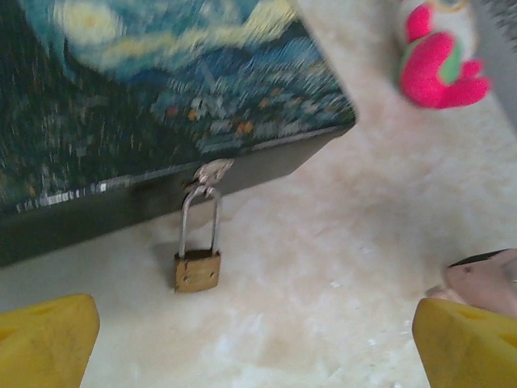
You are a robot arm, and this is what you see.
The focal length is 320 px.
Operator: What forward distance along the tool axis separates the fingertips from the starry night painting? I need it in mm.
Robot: around 91mm
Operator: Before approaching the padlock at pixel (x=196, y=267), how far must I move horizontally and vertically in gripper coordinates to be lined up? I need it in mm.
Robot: left 37mm and down 56mm
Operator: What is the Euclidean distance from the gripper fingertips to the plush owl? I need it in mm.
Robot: around 411mm
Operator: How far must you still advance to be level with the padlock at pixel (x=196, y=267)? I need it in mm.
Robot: around 92mm
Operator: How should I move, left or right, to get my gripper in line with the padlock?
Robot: left
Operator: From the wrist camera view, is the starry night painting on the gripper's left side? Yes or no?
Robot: yes
